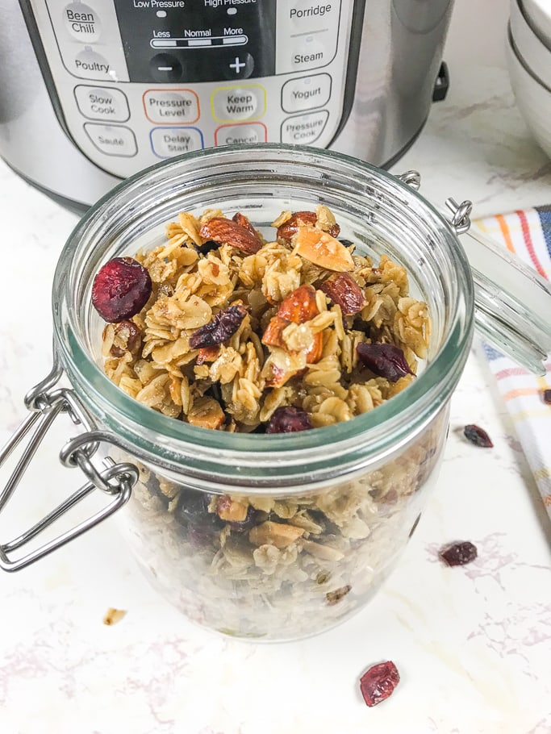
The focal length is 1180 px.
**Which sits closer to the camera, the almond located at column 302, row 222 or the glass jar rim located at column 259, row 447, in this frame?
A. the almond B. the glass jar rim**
B

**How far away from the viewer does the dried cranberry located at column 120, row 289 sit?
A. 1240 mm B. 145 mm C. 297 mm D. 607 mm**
C

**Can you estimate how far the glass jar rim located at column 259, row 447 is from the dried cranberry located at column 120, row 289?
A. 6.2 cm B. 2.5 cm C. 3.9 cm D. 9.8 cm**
A

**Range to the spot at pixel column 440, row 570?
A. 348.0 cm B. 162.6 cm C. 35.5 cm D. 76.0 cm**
C

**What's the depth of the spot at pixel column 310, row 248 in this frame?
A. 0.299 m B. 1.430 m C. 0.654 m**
A

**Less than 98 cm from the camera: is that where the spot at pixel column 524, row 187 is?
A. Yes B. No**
A

